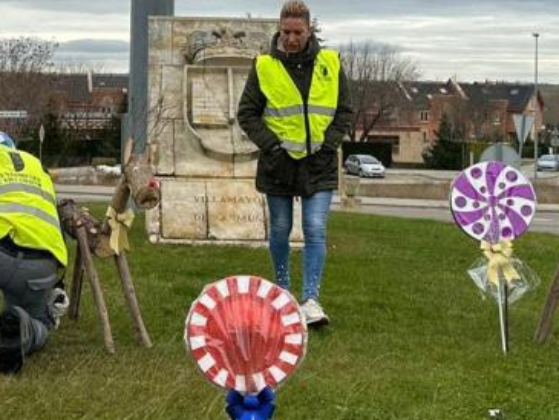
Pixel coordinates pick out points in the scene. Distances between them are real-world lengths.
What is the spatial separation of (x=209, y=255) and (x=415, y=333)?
3.93 meters

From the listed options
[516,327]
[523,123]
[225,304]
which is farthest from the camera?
[523,123]

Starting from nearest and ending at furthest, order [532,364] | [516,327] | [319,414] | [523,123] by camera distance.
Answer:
1. [319,414]
2. [532,364]
3. [516,327]
4. [523,123]

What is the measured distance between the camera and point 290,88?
24.0 feet

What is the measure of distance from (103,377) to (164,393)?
468 millimetres

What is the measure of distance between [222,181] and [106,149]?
144 ft

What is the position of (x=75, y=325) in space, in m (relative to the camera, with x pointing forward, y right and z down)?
(7.36, -1.35, 0.77)

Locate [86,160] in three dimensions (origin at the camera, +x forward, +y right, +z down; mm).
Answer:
(55299, -9594, -2497)

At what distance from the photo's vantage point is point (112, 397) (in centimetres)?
554

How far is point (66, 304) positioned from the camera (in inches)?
293

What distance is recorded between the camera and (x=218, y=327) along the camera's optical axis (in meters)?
3.86

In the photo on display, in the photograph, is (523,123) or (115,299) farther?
(523,123)

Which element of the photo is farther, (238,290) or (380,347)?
(380,347)

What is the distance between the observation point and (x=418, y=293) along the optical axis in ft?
30.7

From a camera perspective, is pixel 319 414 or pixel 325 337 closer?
pixel 319 414

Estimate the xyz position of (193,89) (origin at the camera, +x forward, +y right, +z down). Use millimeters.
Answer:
(12753, -977, -1362)

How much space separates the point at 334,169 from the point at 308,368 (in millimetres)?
1632

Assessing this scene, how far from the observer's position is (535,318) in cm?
849

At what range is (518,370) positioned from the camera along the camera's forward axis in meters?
6.58

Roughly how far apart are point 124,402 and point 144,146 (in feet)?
24.3

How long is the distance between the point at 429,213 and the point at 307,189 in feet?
74.3

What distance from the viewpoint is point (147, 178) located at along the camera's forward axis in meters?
6.89

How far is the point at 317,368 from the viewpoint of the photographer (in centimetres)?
628
